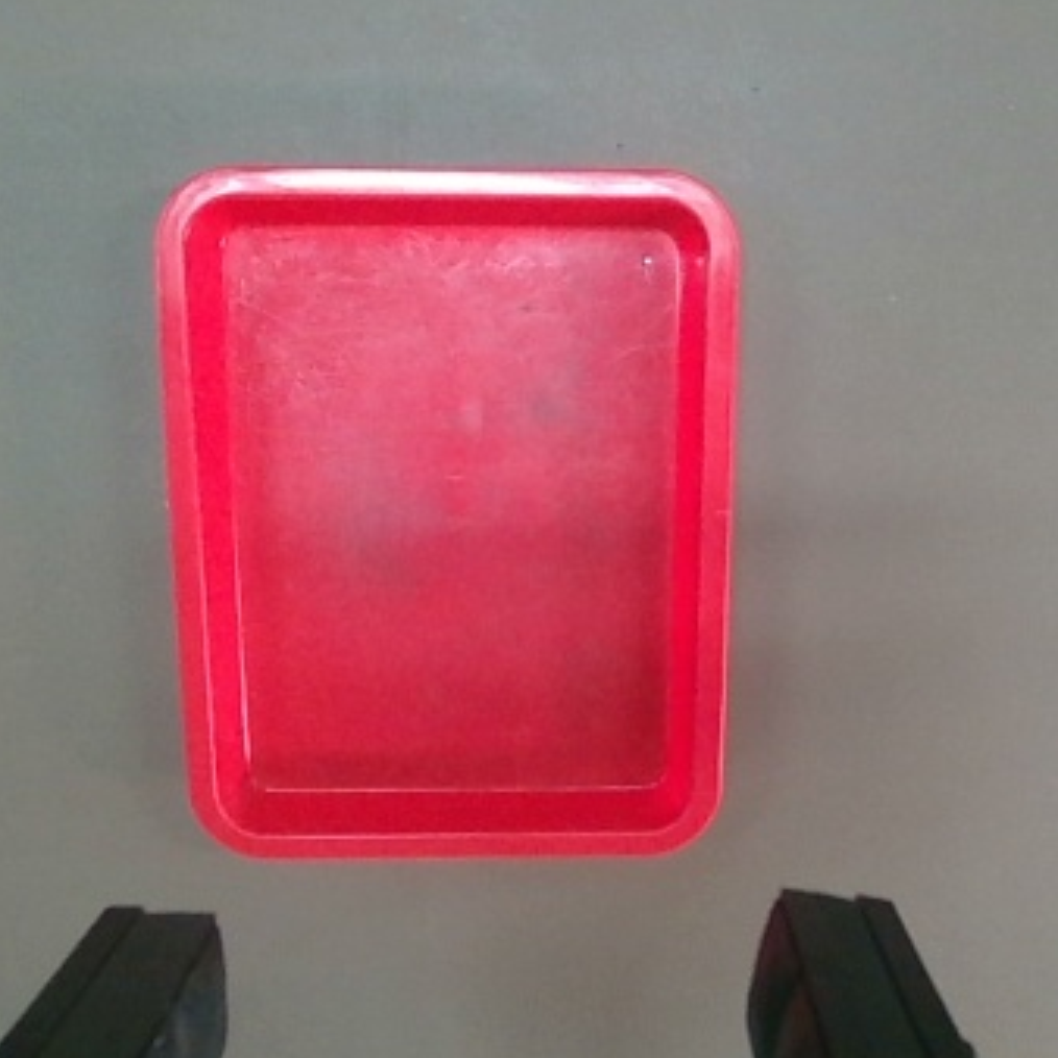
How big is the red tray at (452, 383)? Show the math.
Real size: about 32.9 cm
Edges: (447, 173), (447, 852)
Size in the image = 852 - 173 = 679 px
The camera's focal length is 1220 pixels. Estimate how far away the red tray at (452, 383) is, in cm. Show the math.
Depth = focal length * real size / size in the image = 1220 * 32.9 / 679 = 59.1 cm
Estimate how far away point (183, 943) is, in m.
0.223
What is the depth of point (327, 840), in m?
0.605
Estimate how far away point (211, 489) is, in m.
0.582
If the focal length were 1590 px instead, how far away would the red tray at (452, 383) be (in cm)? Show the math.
Depth = focal length * real size / size in the image = 1590 * 32.9 / 679 = 77.0 cm
